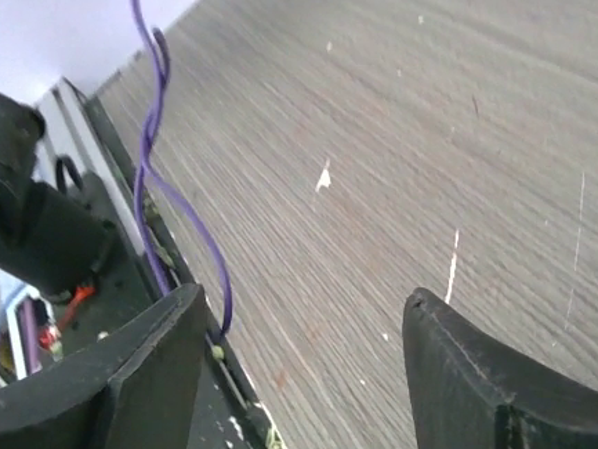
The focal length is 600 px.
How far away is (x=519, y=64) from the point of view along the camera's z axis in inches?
12.57

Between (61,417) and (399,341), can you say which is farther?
(399,341)

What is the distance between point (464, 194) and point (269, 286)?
11.6cm

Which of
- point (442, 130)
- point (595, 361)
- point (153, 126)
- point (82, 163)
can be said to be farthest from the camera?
point (82, 163)

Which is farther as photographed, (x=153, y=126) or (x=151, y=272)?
(x=153, y=126)

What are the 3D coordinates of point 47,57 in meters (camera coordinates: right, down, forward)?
(-0.267, -0.178, 0.640)

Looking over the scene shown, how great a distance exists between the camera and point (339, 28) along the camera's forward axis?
42.9 centimetres

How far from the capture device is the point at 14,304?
1.509ft

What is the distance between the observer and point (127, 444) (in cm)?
8.9

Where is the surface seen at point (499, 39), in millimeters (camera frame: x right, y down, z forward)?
(114, -105, 336)

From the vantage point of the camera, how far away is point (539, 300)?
24.5 centimetres

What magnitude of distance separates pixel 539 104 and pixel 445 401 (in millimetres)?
236

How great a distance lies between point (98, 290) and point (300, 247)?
150mm

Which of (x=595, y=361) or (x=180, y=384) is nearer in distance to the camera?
(x=180, y=384)

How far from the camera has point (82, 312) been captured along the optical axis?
0.39 m

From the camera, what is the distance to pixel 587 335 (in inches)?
8.93

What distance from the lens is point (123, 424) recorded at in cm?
8.7

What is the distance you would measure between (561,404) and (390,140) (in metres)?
0.28

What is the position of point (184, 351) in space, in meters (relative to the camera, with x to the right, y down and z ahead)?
(-0.024, 0.027, 0.128)

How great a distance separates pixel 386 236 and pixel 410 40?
0.478ft

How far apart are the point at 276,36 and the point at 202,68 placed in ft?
0.25

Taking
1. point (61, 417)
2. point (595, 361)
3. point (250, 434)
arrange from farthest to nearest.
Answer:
point (250, 434)
point (595, 361)
point (61, 417)

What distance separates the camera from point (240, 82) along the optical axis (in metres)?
0.46
